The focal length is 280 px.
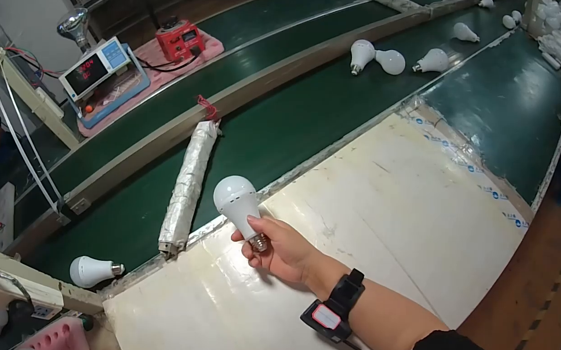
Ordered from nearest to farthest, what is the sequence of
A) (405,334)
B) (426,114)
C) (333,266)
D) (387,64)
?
(405,334) < (333,266) < (426,114) < (387,64)

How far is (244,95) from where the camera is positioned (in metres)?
0.628

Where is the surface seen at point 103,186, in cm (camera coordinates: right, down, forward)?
(-39.7, 2.1, 53.8)

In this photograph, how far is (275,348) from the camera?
356 millimetres

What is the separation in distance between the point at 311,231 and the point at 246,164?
20.1 centimetres

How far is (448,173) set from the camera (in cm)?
49.3

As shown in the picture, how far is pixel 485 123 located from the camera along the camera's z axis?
55.8cm

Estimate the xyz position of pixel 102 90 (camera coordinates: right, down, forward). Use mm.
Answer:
(-602, -308, 788)

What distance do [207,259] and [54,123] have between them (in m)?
0.638

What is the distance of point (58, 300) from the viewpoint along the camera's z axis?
275 millimetres

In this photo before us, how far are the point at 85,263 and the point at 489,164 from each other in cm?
87.0

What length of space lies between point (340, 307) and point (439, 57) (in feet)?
2.291

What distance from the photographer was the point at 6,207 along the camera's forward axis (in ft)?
1.899

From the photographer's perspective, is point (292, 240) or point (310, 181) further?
point (310, 181)

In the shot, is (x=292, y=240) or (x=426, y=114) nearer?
(x=292, y=240)

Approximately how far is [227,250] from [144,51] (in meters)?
0.854

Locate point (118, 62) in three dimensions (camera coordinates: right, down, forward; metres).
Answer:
(-0.468, -0.347, 0.677)

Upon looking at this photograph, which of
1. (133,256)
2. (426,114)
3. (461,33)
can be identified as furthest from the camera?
(461,33)

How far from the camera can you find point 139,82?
0.771 meters

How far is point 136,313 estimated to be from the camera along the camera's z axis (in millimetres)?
401

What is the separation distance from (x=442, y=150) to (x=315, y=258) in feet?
1.240

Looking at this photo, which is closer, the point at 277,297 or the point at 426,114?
the point at 277,297

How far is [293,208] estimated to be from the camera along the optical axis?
493mm
